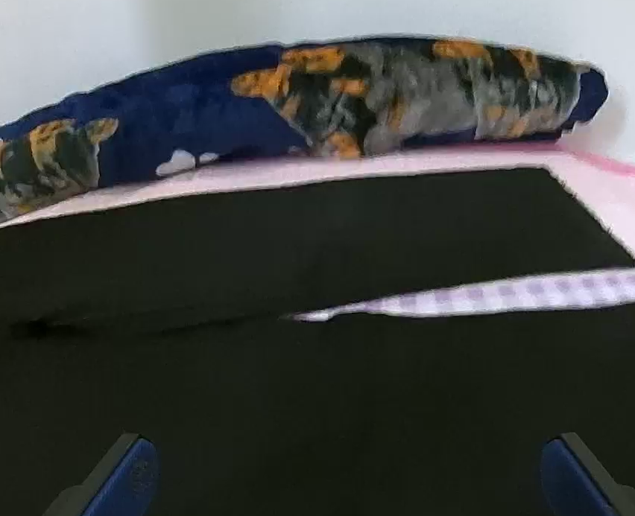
Can you tell if pixel (92, 347) is closer to the camera than pixel (243, 515)?
No
What's the range from the camera to pixel (431, 496), in millimeters?
196
Between pixel (92, 347) and pixel (2, 199), what's the distance, in millimeters?
318
